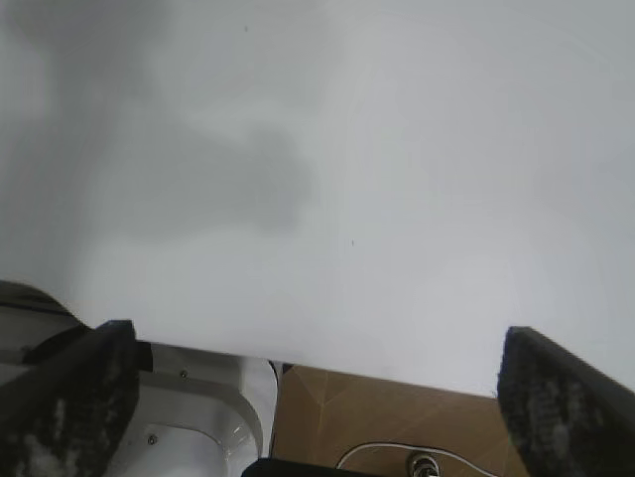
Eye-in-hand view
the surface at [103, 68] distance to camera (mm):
300
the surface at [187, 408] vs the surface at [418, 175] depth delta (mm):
149
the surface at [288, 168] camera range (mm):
299
